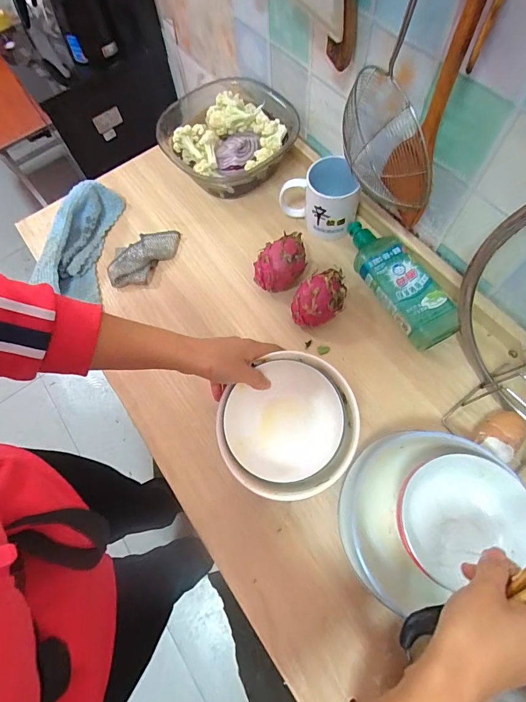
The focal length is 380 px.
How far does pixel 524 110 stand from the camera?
1.162ft

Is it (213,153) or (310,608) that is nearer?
(310,608)

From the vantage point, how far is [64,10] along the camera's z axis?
2.344 feet

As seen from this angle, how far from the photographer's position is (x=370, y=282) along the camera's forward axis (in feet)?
1.74

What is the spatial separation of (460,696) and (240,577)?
26.7 cm

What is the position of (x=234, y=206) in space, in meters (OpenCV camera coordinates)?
(-0.050, -0.246, 0.631)

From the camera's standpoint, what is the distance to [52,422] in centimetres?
123.4

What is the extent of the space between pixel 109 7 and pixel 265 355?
769 mm

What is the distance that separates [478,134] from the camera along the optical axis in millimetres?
395

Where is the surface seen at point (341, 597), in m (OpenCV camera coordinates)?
(0.089, 0.279, 0.437)

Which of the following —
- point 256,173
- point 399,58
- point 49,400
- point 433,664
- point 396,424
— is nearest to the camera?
point 433,664

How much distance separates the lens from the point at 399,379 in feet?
1.69

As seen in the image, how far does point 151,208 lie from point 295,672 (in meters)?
0.67

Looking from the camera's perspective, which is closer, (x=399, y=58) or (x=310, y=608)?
(x=399, y=58)

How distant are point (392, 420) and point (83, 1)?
0.92 metres

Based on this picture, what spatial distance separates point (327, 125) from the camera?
22.06 inches

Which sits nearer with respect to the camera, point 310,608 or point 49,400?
point 310,608

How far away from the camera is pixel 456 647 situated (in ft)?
0.80

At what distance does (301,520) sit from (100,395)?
998 millimetres

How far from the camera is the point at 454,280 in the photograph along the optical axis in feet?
1.70

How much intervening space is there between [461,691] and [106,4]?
1.05m

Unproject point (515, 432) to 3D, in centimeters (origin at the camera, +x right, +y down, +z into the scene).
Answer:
(29.7, 9.5, 45.2)

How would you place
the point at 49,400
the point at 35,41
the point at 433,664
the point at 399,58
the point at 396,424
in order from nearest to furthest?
the point at 433,664, the point at 399,58, the point at 396,424, the point at 35,41, the point at 49,400
